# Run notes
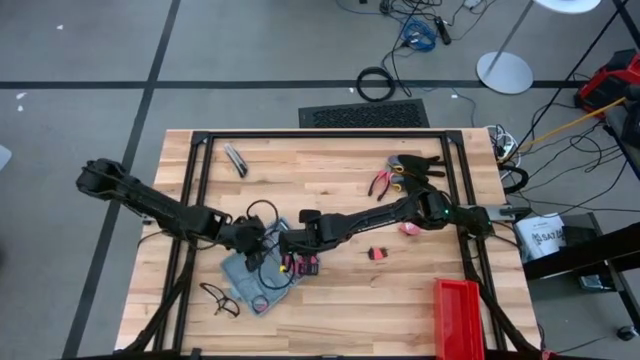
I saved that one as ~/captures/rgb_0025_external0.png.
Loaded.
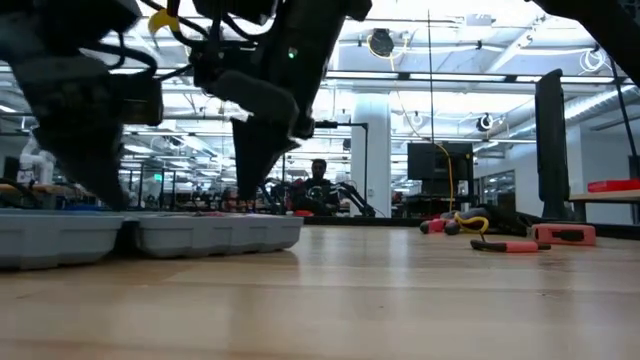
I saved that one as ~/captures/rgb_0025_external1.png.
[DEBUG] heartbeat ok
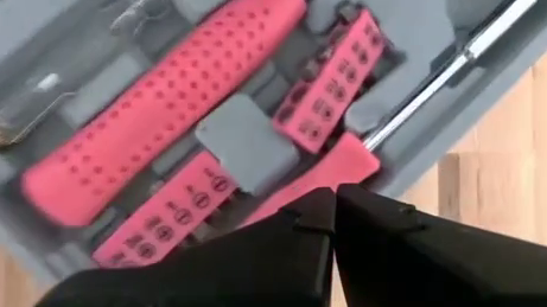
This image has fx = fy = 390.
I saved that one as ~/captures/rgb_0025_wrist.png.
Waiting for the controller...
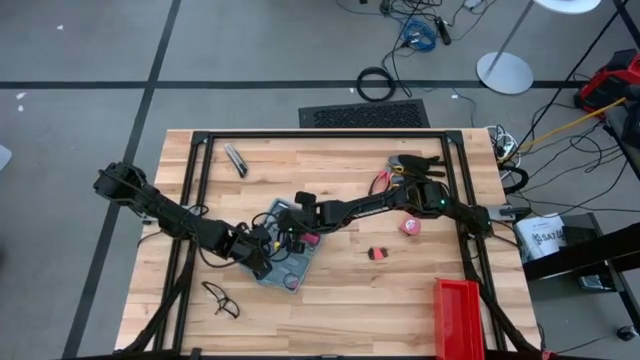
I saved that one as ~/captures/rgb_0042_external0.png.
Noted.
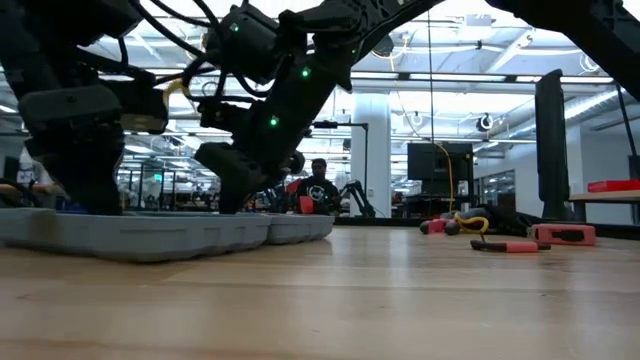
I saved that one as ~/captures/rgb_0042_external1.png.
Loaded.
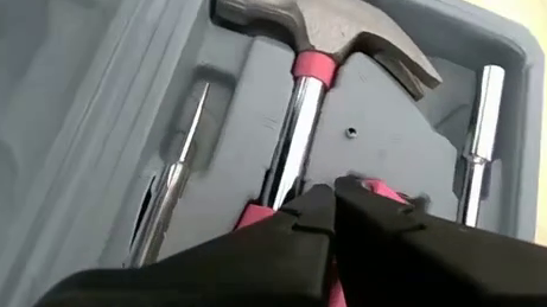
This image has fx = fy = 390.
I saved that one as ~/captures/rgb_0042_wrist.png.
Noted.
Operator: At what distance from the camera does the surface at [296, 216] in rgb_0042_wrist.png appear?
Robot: 7.5 cm.
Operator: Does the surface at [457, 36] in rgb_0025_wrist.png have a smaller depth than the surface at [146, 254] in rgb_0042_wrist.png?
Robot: No.
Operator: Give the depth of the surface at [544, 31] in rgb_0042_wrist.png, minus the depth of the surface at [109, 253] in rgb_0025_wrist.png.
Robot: 2.1 cm.
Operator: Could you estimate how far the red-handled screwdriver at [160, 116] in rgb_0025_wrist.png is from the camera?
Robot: 12.6 cm.
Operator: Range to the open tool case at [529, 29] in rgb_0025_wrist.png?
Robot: 14.2 cm.
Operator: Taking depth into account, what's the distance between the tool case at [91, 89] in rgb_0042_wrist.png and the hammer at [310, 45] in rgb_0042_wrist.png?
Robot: 6.4 cm.
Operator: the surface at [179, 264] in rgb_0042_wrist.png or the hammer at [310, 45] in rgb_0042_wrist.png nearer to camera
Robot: The surface at [179, 264] in rgb_0042_wrist.png.
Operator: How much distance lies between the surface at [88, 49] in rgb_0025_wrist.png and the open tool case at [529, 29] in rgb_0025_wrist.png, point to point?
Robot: 16.3 cm.
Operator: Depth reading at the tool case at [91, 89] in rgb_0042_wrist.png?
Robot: 10.7 cm.
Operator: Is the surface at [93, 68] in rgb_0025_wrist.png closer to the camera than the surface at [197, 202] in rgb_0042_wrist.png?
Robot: No.
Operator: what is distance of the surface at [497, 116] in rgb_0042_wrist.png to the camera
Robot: 12.4 cm.
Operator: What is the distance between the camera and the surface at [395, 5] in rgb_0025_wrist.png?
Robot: 13.3 cm.
